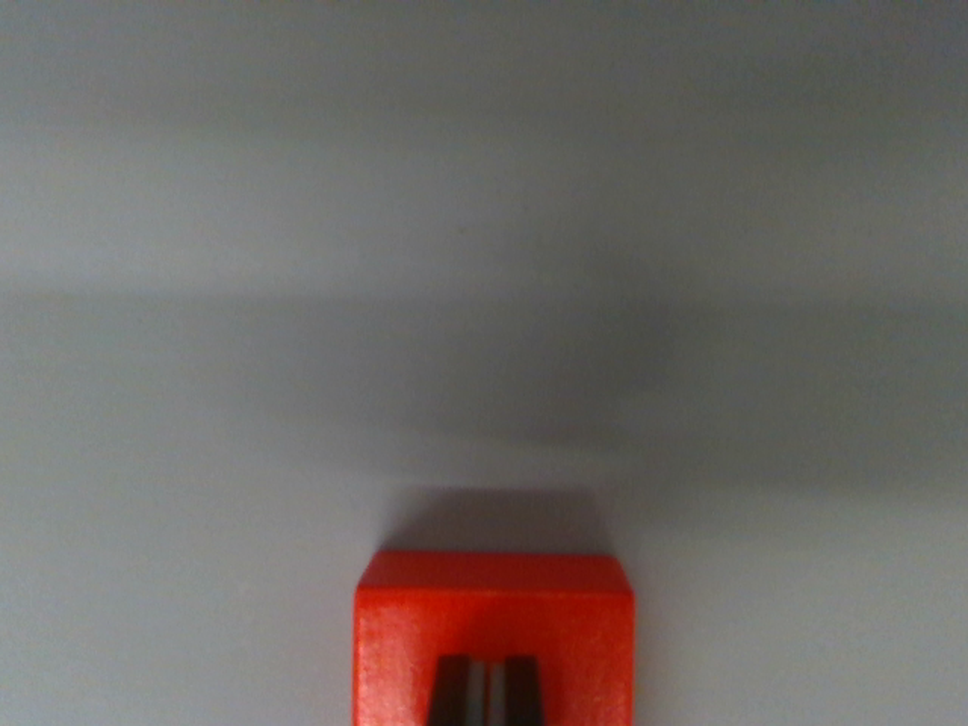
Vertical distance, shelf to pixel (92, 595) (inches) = 0
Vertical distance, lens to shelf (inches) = 6
